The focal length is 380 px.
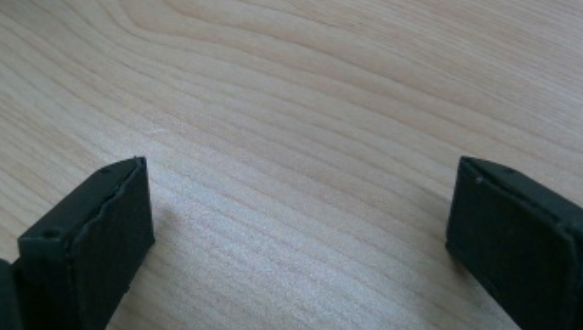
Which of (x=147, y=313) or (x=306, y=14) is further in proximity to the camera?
(x=306, y=14)

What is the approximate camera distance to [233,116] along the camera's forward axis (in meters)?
0.120

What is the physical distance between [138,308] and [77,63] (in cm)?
8.6

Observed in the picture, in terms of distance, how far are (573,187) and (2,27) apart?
199 millimetres

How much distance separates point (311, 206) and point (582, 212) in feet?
0.196

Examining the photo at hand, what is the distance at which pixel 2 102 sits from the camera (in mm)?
118

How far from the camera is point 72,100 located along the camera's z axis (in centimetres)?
11.9

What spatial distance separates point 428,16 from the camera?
0.472 ft

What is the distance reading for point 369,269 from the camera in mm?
101

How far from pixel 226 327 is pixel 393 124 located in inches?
3.01

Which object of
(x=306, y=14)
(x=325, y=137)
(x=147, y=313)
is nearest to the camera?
(x=147, y=313)

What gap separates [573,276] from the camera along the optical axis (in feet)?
0.201

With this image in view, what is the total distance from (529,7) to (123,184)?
0.159m

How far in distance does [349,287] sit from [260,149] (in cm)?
4.6

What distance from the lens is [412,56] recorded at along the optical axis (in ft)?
0.441

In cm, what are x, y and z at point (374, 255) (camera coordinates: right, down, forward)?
(2.2, 2.4, 10.2)

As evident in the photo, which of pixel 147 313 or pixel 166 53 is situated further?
pixel 166 53

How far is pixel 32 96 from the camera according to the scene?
0.119 m

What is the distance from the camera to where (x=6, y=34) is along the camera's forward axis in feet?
0.431

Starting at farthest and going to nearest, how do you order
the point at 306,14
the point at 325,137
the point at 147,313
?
the point at 306,14, the point at 325,137, the point at 147,313

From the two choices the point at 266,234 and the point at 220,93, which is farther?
the point at 220,93

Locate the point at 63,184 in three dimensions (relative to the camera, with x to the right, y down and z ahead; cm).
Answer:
(-6.6, 0.6, 10.6)

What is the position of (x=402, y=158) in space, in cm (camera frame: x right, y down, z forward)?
(3.3, -0.2, 11.6)
